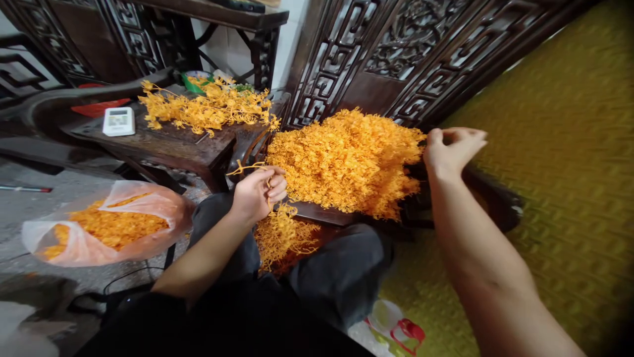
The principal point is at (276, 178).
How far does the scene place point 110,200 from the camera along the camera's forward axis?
0.502 metres

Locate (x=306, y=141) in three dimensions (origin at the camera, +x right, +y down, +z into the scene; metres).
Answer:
(0.096, -0.158, 0.504)

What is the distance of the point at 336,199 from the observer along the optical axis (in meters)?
0.522

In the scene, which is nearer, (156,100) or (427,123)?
(156,100)

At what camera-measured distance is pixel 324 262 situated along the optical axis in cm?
41.5

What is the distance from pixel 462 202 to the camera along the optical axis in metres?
0.276

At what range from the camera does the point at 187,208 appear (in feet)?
2.029

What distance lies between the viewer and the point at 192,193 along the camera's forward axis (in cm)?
83.8

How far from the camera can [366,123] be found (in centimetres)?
44.3

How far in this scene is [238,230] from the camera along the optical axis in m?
0.250

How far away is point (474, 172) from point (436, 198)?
241 millimetres

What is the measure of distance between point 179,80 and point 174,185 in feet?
1.873

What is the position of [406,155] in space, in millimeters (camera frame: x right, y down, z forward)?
(405, -95, 489)

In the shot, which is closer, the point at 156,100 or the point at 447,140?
the point at 447,140

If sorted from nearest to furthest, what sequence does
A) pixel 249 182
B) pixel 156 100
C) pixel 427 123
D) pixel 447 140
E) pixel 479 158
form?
pixel 249 182 < pixel 447 140 < pixel 156 100 < pixel 479 158 < pixel 427 123

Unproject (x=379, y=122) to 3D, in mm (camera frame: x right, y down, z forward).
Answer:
(293, -211, 445)

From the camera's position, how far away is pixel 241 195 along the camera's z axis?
0.760 feet

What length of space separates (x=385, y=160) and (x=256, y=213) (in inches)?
16.54

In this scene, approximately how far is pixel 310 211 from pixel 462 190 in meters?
0.358

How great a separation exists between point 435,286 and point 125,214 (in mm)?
993

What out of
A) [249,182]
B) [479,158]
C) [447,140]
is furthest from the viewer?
[479,158]

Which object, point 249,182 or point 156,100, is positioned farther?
point 156,100

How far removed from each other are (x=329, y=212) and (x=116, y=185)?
0.724 m
